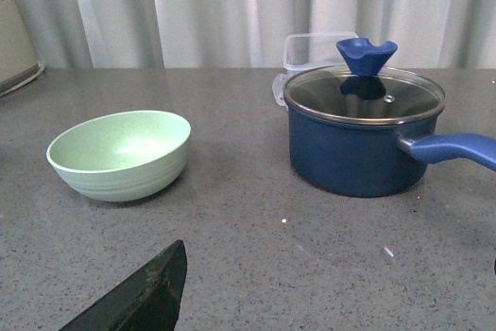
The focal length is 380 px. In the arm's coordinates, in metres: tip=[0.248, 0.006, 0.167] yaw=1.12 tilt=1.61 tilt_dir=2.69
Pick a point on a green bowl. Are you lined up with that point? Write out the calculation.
Green bowl: at (120, 156)
Spot straight below the gripper: below the picture
Offset right in the picture ≈ -0.223 m
Offset up in the picture ≈ 0.307 m
Picture right, in the arm's axes = (cos(yaw), sin(yaw)) = (cos(1.12), sin(1.12)) = (0.436, 0.900)
Picture up, in the arm's axes = (-sin(yaw), cos(yaw)) = (-0.900, 0.436)
Move = offset right × picture right + offset up × picture up = -0.223 × (0.436, 0.900) + 0.307 × (-0.900, 0.436) = (-0.374, -0.067) m
Target = tip + move = (0.248, 0.006) + (-0.374, -0.067) = (-0.126, -0.061) m
Length of the move = √((-0.374)² + (-0.067)²) = 0.380 m
Lined up (within 0.02 m)? 0.380 ≥ 0.02, so no
